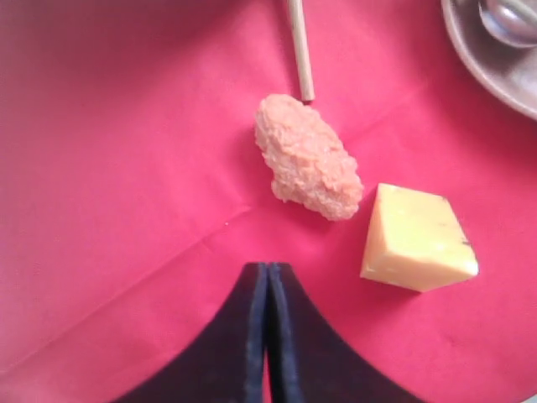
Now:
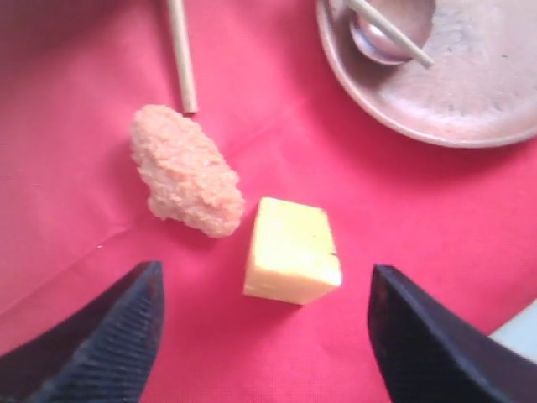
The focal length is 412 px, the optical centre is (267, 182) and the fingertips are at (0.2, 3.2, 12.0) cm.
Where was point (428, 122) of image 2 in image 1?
out of view
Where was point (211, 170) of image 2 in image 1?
[331, 156]
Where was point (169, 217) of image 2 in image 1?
[291, 200]
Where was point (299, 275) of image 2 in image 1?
[433, 263]
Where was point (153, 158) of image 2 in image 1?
[277, 144]
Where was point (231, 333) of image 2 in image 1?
[347, 313]
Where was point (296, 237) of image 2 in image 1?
[424, 224]
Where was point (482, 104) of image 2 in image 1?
out of view
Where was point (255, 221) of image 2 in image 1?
[375, 206]
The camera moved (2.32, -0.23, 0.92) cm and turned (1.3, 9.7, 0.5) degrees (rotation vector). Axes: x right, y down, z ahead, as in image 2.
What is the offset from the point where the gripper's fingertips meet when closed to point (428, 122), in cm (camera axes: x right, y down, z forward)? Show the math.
Match in image 1: out of view, so can't triangulate
Estimated depth ≈ 19.9 cm
Right of the camera = (x - centre x) · depth / focal length = (428 - 267) · 19.9 / 412 = 7.8 cm
Down from the camera = (y - centre y) · depth / focal length = (122 - 182) · 19.9 / 412 = -2.9 cm
From the fingertips = (right, down, depth) - fingertips = (7.8, -2.9, 19.9) - (0.2, 3.2, 12.0) = (7.6, -6.1, 7.9) cm
Between the fingers? no
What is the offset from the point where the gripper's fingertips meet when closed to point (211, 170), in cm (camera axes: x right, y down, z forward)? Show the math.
Match in image 1: (331, 156)
Lens distortion: small
Without the rotation = (331, 156) rotated by (-1.3, -9.7, -0.5) degrees = (261, 165)
Disparity in x = 261 - 211 = 50 px
Pixels from centre = 261 - 267 = -6 px
Depth = (focal length · move right - pixels from centre · move ahead) / disparity = (412 · 2.32 - (-6) · 0.92) / 50 = (955.84 - (-5.52)) / 50 = 961.36 / 50 = 19.2 cm
Right of the camera = (x - centre x) · depth / focal length = (211 - 267) · 19.2 / 412 = -2.6 cm
Down from the camera = (y - centre y) · depth / focal length = (170 - 182) · 19.2 / 412 = -0.6 cm
From the fingertips = (right, down, depth) - fingertips = (-2.6, -0.6, 19.2) - (0.2, 3.2, 12.0) = (-2.8, -3.8, 7.2) cm
Between the fingers? no
